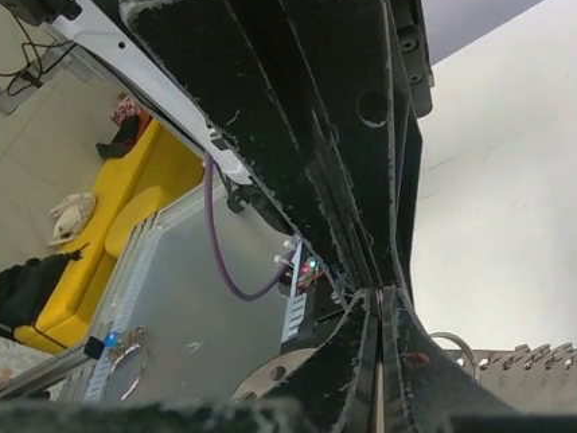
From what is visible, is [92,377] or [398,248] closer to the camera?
[398,248]

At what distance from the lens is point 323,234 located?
0.522 ft

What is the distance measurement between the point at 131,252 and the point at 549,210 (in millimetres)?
784

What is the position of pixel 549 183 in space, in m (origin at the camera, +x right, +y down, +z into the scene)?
(0.228, -0.029, 0.480)

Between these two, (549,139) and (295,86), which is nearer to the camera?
(295,86)

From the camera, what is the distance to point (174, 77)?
0.138 meters

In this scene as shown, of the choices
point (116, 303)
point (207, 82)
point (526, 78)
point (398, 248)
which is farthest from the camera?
point (116, 303)

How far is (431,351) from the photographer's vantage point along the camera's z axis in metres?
0.097

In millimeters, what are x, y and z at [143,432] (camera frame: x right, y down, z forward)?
(-8, 12, 34)

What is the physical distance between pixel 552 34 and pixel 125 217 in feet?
7.743

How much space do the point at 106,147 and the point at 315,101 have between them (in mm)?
3368

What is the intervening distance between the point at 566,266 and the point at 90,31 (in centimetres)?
41.1

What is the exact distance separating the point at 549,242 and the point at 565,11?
1.083 ft

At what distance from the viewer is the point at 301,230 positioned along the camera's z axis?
0.160 m

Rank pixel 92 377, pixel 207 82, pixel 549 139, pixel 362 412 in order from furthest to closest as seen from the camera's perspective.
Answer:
pixel 92 377 > pixel 549 139 > pixel 207 82 > pixel 362 412

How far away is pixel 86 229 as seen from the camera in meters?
2.848

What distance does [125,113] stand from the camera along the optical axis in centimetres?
348.7

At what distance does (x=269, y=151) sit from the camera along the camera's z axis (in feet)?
0.493

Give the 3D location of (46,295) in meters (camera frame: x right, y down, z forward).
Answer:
(-0.990, 0.331, 2.604)

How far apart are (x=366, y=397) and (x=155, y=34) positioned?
0.290ft

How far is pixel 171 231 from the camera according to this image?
3.307ft

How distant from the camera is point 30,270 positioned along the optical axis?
2677 millimetres
